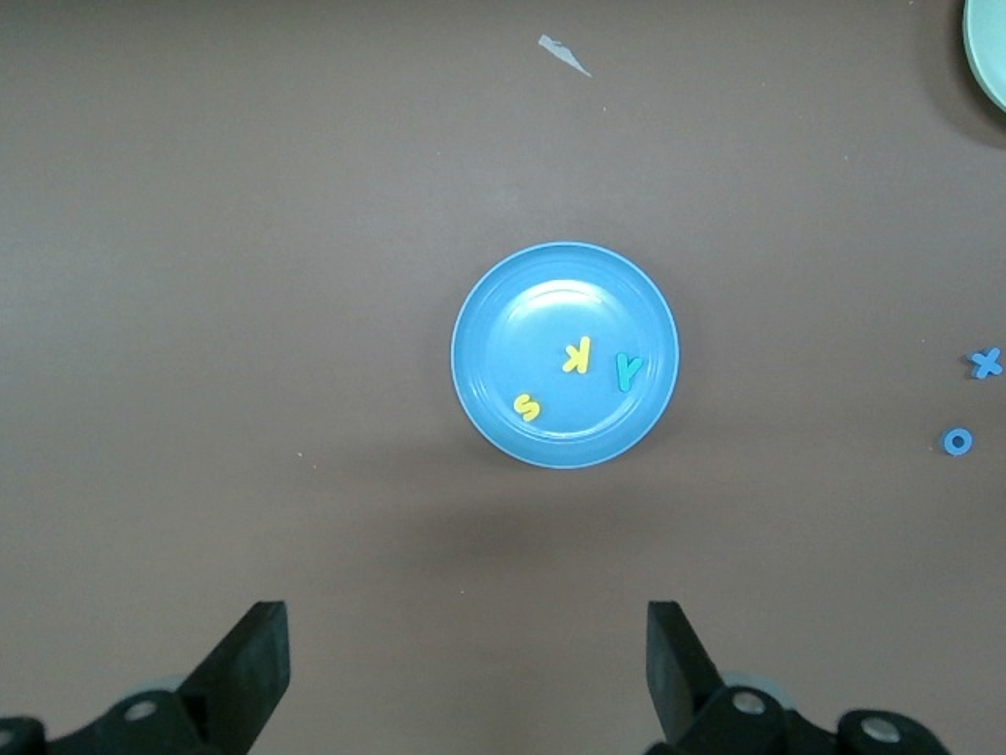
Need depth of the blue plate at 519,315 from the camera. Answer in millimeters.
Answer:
542
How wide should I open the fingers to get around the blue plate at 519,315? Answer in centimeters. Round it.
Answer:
20
